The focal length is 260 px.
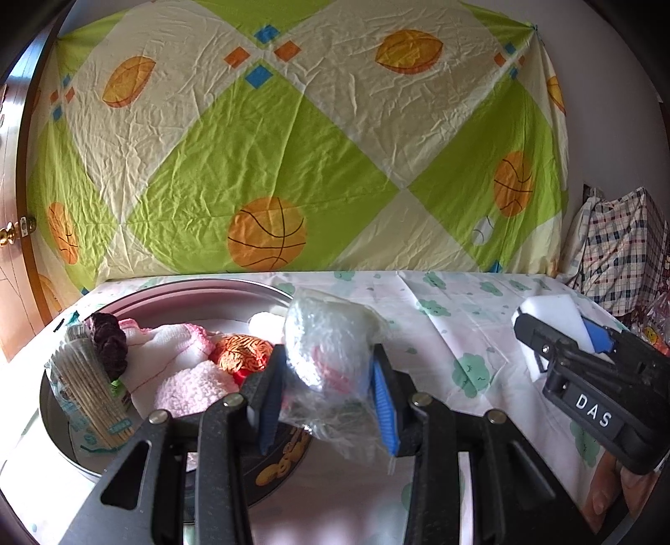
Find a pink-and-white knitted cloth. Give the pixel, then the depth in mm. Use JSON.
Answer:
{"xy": [168, 356], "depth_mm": 192}

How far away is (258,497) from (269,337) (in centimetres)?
14.4

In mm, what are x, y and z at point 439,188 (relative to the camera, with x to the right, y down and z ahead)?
(220, -194, 443)

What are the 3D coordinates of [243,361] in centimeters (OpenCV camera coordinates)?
(-6.5, 5.7, 18.4)

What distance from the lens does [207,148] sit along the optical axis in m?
0.357

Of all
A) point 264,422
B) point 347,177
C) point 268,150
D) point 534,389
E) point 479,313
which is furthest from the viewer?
point 347,177

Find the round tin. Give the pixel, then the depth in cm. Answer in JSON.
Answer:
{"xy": [201, 289], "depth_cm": 29.6}

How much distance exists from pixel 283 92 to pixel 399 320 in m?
0.408

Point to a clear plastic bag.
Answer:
(331, 356)

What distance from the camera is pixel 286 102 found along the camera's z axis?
341 mm

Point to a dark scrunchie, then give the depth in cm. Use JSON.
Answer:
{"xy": [110, 342], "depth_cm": 14.7}

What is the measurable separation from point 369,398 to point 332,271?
39.4cm

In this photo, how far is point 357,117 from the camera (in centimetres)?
36.1

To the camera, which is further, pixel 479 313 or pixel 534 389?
pixel 479 313

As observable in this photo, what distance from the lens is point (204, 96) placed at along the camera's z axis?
31.4 centimetres

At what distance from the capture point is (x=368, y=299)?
39.5cm

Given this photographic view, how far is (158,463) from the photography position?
1.70 inches

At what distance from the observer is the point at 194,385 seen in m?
0.149

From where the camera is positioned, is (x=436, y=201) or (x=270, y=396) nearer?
(x=270, y=396)

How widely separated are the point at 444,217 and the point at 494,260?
18.1cm

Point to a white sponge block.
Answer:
[553, 312]

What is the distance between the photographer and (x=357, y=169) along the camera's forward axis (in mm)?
403
